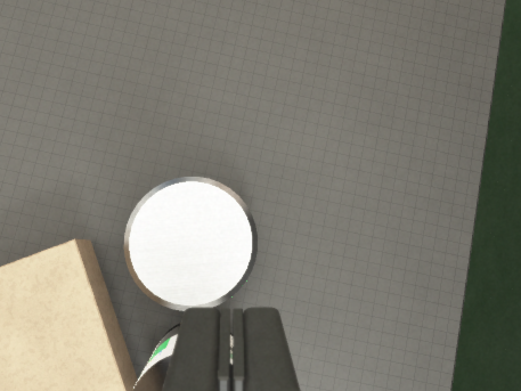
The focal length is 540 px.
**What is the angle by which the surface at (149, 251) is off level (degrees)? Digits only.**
0

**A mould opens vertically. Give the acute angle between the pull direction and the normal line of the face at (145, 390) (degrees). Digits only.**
66

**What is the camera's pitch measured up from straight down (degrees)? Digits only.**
7

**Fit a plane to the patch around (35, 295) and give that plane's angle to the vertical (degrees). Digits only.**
90

